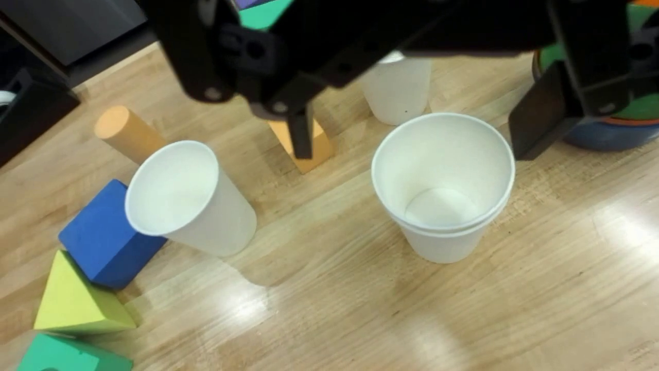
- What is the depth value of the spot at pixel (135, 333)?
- around 32.4 centimeters
